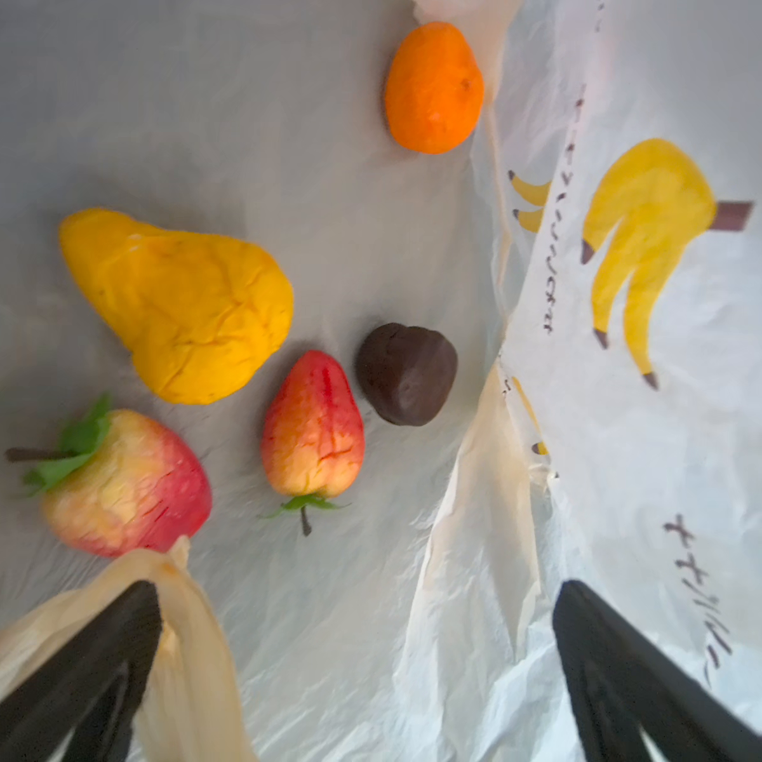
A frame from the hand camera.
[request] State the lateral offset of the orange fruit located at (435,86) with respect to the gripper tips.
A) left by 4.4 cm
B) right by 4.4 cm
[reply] B) right by 4.4 cm
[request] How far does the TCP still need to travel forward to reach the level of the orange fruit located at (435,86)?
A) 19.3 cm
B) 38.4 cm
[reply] A) 19.3 cm
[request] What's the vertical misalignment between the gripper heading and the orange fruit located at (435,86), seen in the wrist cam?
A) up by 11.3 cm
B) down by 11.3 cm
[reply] A) up by 11.3 cm
